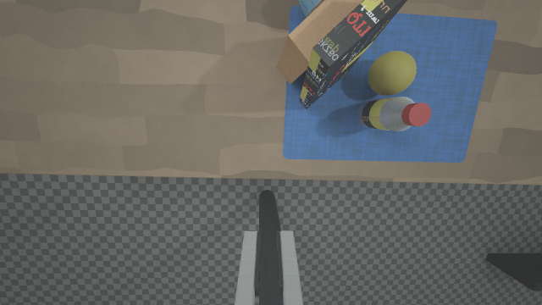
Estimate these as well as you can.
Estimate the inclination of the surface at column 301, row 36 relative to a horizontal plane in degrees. about 0°
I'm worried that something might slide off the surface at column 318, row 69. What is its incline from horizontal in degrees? about 90°
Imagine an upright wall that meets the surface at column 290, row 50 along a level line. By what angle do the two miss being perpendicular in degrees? about 90°
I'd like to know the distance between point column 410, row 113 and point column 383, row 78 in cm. about 7.8 cm
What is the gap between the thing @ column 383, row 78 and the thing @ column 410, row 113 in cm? about 0.6 cm
